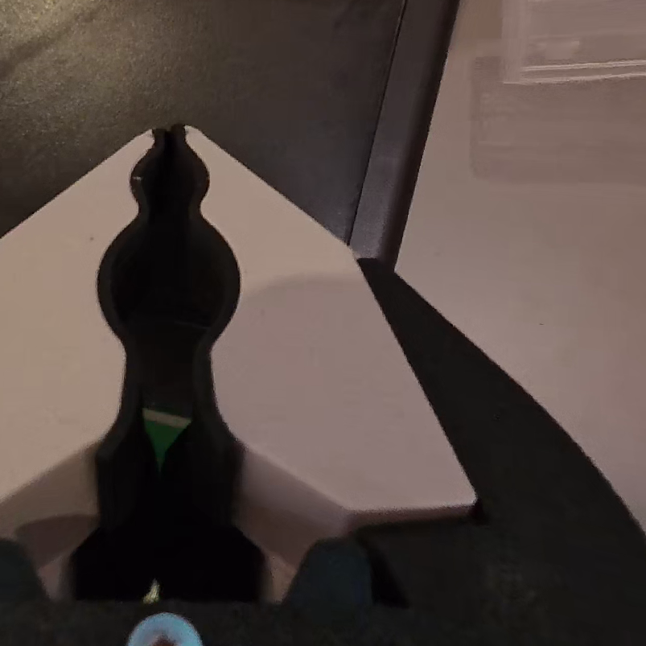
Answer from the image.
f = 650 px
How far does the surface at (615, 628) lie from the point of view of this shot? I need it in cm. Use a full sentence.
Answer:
Measured from the camera, the surface at (615, 628) is 6.8 cm away.
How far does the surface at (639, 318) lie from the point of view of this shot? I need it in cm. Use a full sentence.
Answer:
Measured from the camera, the surface at (639, 318) is 42.1 cm away.
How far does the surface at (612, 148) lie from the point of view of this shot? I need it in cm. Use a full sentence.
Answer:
Measured from the camera, the surface at (612, 148) is 39.4 cm away.
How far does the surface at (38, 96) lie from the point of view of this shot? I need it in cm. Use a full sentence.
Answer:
Measured from the camera, the surface at (38, 96) is 13.5 cm away.
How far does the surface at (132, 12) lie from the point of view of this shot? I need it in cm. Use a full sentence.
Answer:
Measured from the camera, the surface at (132, 12) is 13.5 cm away.
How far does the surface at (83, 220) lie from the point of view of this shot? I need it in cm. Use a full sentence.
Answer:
Measured from the camera, the surface at (83, 220) is 9.7 cm away.
